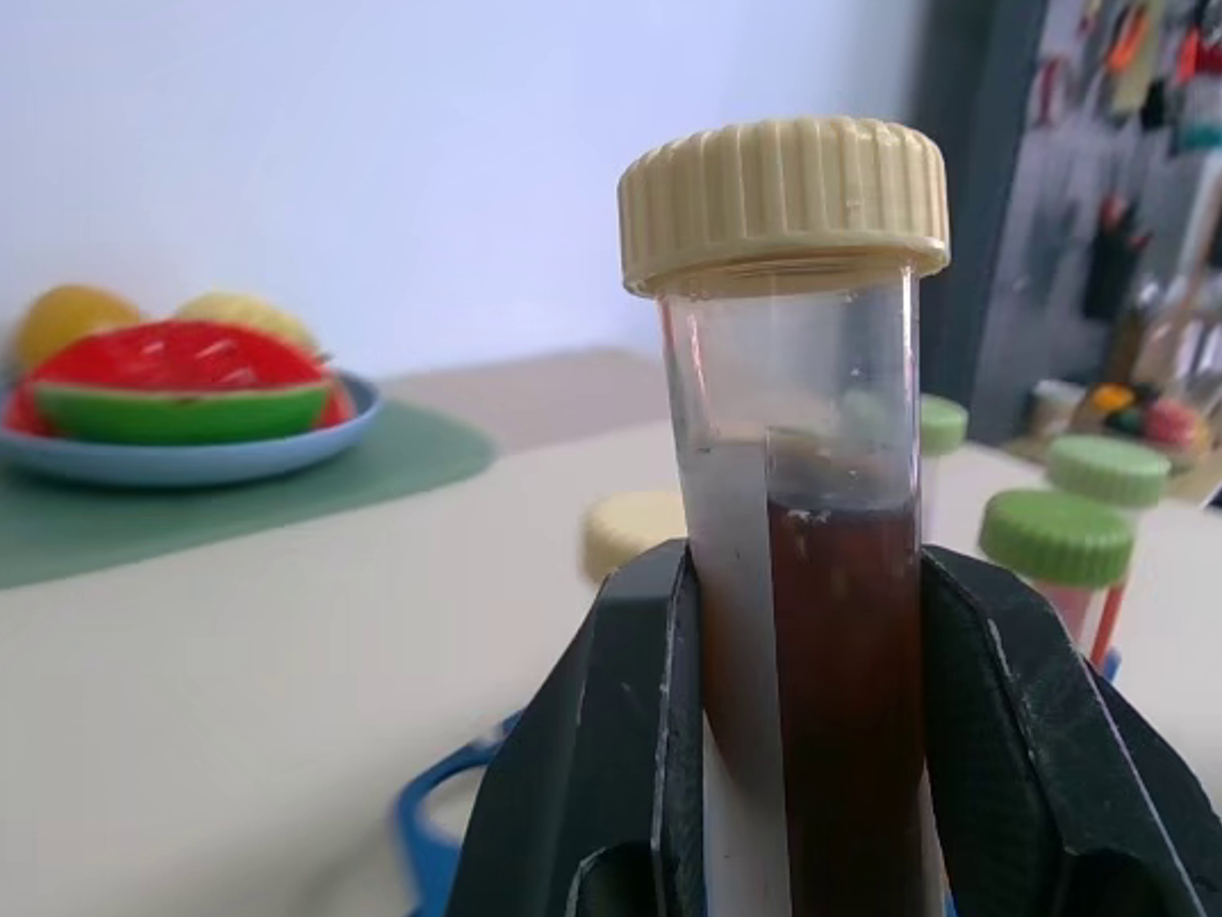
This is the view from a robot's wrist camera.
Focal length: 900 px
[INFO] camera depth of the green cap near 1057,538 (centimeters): 21.0
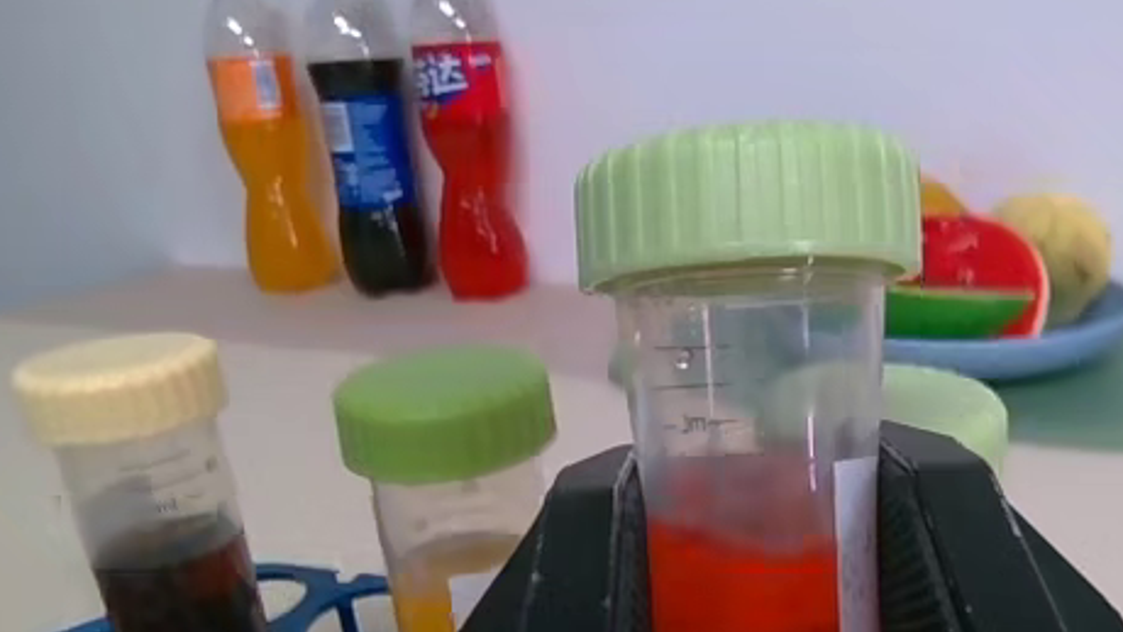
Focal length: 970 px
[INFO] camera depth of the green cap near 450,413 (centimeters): 14.7
